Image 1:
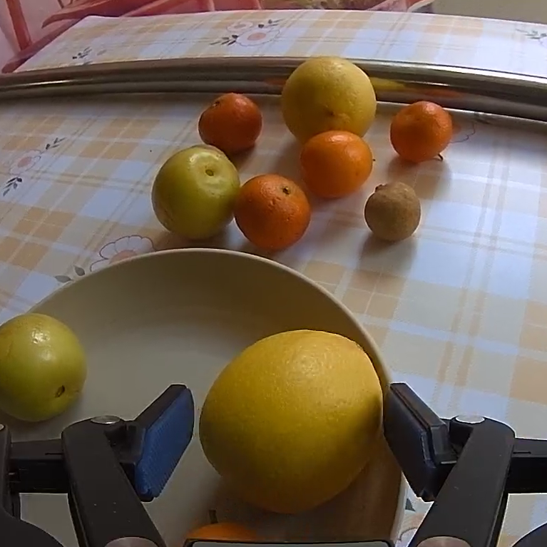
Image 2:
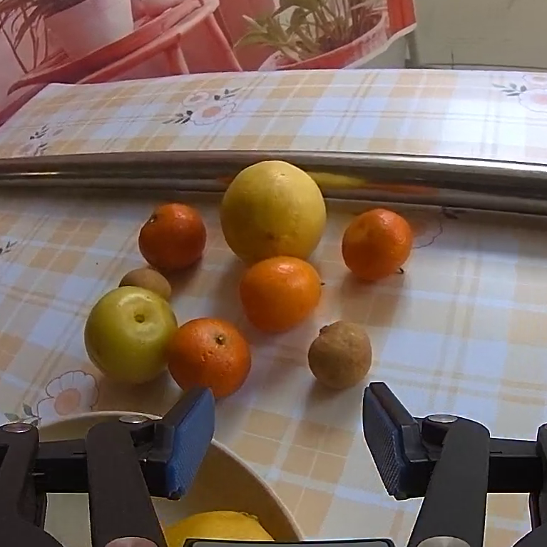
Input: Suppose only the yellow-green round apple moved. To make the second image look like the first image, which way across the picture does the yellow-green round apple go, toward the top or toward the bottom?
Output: Toward the top.
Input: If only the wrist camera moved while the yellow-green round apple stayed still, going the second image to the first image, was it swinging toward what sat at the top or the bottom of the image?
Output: The bottom.
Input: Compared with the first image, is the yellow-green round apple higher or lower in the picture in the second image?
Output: Lower.
